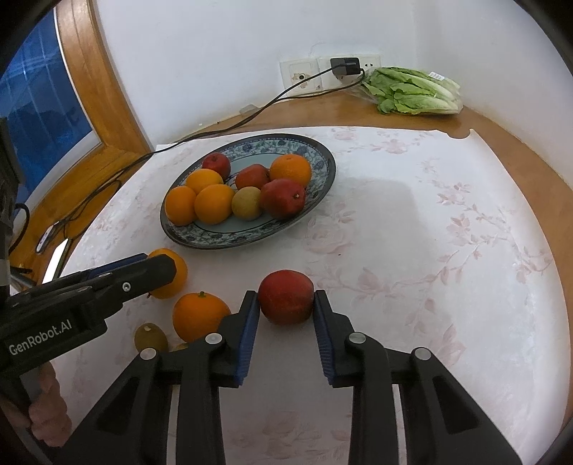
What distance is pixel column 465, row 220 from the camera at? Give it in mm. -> Maybe 137mm.
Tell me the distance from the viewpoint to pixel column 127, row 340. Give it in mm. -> Pixel column 127, row 340 sits about 130mm away.
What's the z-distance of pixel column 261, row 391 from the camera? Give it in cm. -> 10.0cm from the camera.
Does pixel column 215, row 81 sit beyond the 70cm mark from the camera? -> nope
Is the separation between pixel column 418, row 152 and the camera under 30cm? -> yep
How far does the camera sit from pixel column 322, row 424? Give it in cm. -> 8.3cm from the camera.
